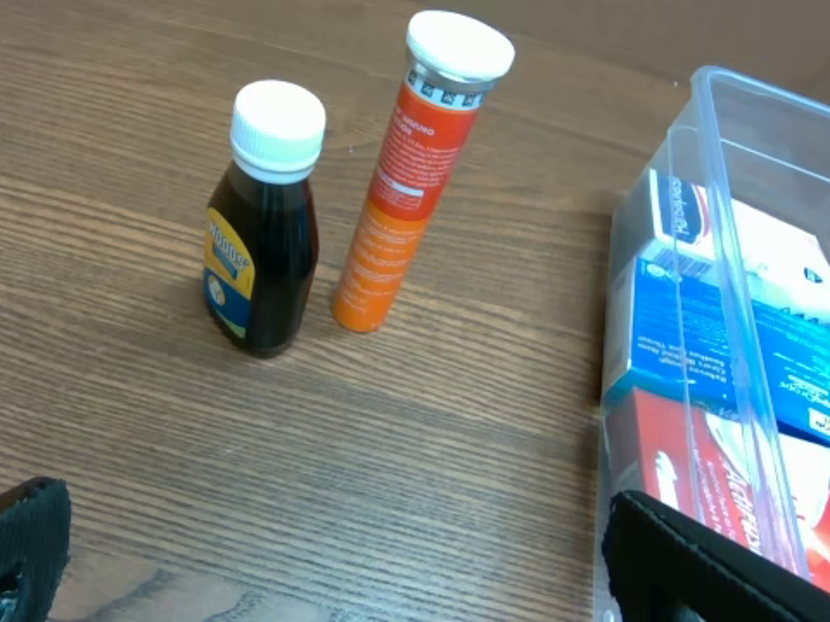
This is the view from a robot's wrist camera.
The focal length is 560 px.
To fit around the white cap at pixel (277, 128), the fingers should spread 3 cm.
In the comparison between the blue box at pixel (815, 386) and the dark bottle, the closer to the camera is the dark bottle.
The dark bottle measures 4 cm across.
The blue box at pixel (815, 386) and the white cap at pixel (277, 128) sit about 27 cm from each other.
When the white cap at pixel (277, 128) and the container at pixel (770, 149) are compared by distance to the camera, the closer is the white cap.
